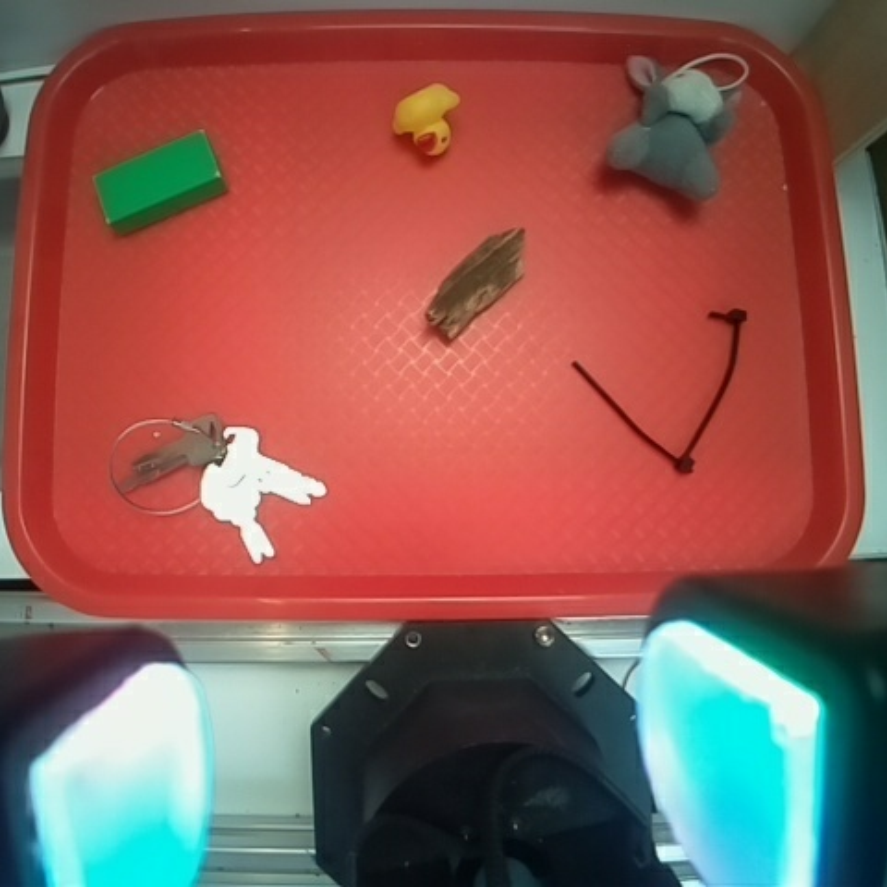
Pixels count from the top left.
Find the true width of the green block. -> In reality, the green block is 35 mm wide.
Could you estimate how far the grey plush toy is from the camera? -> The grey plush toy lies at roughly 271 mm from the camera.
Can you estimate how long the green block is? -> A ruler laid along the green block would read about 61 mm.
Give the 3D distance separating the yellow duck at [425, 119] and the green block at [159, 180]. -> The direct distance between the yellow duck and the green block works out to 133 mm.
